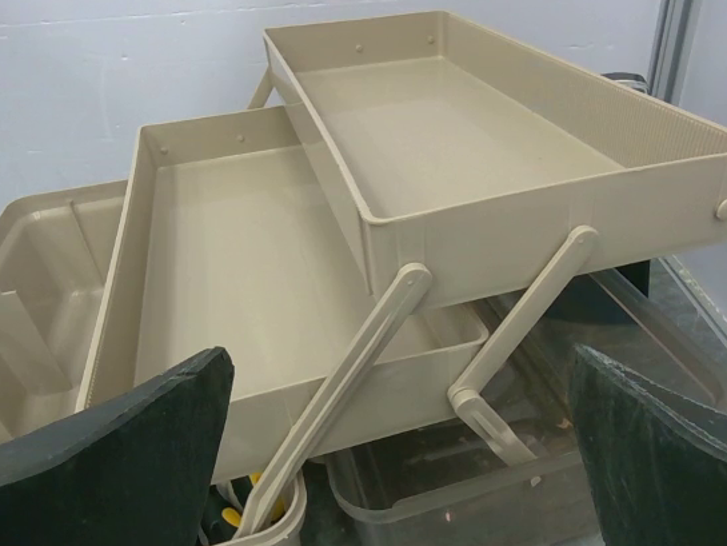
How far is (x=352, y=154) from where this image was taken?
37.3cm

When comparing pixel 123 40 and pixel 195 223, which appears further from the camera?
pixel 123 40

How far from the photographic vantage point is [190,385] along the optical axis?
0.12 meters

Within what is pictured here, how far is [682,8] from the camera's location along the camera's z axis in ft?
1.88

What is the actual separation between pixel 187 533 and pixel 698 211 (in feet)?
0.72

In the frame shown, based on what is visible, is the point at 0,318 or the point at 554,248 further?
the point at 0,318

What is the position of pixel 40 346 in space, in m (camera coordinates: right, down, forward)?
(-0.251, 0.058, 0.463)

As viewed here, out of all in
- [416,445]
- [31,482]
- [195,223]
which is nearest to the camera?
[31,482]

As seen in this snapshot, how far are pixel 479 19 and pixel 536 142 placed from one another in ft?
1.04

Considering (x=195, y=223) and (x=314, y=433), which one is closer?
(x=314, y=433)

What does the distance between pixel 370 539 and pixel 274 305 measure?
0.470 feet

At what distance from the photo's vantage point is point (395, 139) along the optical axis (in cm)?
38.4

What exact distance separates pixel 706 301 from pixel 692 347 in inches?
11.85

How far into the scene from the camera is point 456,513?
262 millimetres

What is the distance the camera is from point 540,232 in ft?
0.70

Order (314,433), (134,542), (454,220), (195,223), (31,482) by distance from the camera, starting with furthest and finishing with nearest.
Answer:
(195,223) → (314,433) → (454,220) → (134,542) → (31,482)

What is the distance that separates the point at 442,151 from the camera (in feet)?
1.19

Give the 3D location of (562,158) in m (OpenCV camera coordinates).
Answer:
(0.117, -0.067, 0.333)

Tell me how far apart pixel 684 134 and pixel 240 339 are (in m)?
0.25

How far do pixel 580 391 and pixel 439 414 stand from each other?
12.5cm

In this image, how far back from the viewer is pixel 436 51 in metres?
0.54

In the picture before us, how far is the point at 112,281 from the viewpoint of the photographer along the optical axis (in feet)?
1.02

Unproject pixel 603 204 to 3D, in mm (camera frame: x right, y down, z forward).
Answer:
(92, -26, 215)
